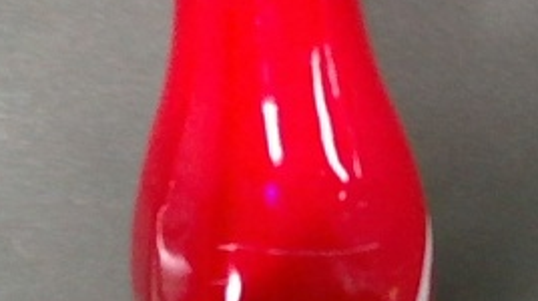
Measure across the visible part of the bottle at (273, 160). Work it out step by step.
True size ~ 4.0 cm
Opposite edges: (145, 160), (412, 160)
Size in the image = 412 - 145 = 267 px
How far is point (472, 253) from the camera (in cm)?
15.7
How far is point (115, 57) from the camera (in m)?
0.149
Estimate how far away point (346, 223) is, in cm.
10.7
